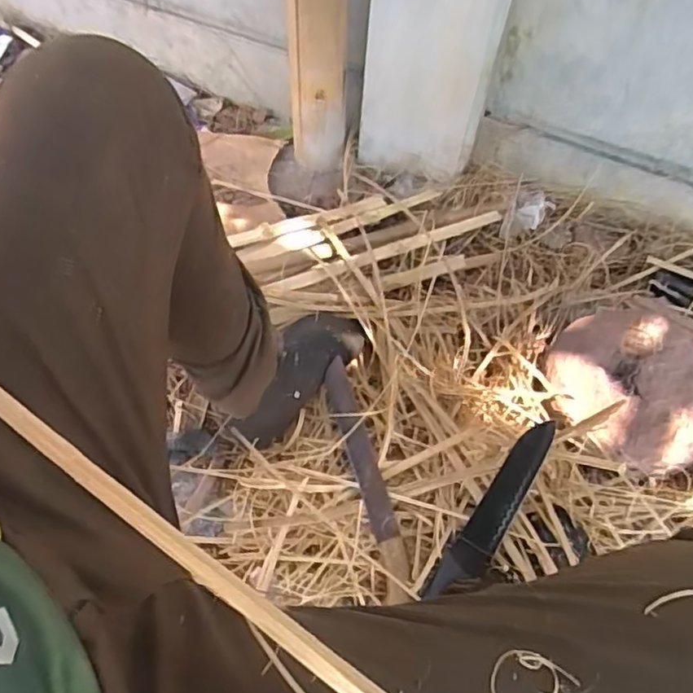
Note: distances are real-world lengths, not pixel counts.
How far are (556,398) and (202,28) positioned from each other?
33.41 inches

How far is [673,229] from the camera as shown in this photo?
0.933m

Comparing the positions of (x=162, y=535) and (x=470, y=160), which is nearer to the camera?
(x=162, y=535)

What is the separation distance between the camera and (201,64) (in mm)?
1127

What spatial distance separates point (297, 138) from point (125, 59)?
0.633 m

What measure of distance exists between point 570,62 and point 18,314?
80.5 centimetres

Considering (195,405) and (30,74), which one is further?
(195,405)

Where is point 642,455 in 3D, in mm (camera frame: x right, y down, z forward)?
(336, 125, 694)

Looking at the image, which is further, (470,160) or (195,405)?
(470,160)

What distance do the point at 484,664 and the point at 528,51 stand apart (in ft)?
2.781

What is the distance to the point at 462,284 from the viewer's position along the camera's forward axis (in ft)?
3.061

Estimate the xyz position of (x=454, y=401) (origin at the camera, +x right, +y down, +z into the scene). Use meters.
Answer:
(0.137, 0.071, 0.772)

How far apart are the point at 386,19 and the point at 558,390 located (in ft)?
1.880

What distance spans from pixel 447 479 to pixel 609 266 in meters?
0.456

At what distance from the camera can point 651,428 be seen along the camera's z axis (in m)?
0.706

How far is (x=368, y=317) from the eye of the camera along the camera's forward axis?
864mm

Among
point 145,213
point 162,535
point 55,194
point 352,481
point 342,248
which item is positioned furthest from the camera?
point 342,248

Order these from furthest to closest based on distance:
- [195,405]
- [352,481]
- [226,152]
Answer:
[226,152]
[195,405]
[352,481]

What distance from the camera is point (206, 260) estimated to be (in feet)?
1.943

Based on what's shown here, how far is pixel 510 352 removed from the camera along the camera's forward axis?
31.08 inches

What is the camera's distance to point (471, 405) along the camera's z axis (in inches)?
30.17

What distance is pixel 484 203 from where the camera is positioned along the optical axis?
39.53 inches

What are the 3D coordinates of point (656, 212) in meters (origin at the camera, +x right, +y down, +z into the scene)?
(0.473, -0.204, 0.951)
